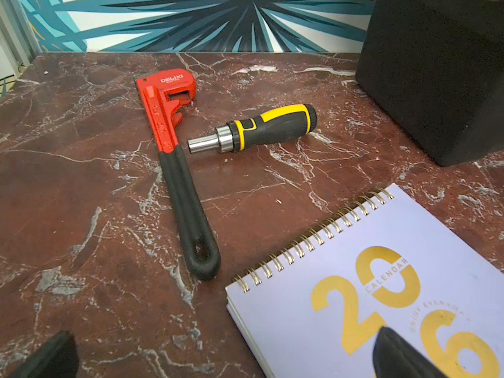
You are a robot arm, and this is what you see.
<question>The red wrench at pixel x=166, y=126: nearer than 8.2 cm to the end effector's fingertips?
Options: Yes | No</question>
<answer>No</answer>
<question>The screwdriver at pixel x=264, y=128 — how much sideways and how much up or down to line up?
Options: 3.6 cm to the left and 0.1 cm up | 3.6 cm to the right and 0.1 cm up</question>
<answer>3.6 cm to the right and 0.1 cm up</answer>
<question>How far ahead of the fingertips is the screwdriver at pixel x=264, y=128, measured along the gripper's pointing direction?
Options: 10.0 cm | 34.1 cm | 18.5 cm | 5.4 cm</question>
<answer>18.5 cm</answer>
